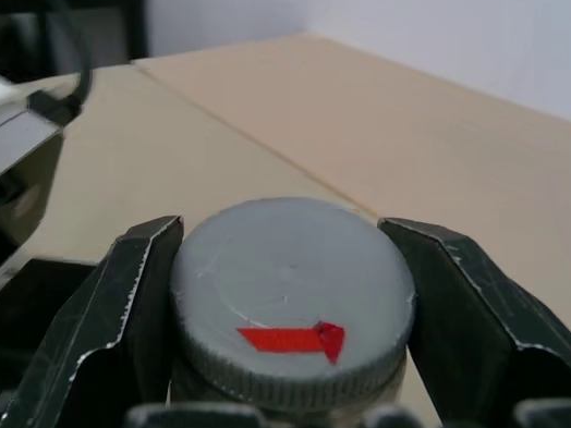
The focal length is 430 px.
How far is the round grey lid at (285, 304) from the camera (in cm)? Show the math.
True span ≈ 4.3 cm
Edges: (170, 285), (412, 325)
Apparent span = √((412 - 170)² + (325 - 285)²) = 245 px
Distance from the camera = focal length × true span / apparent span = 430 × 4.3 / 245 = 7.5 cm
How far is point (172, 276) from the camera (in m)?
0.081
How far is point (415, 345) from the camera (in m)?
0.081
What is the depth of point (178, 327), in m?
0.074
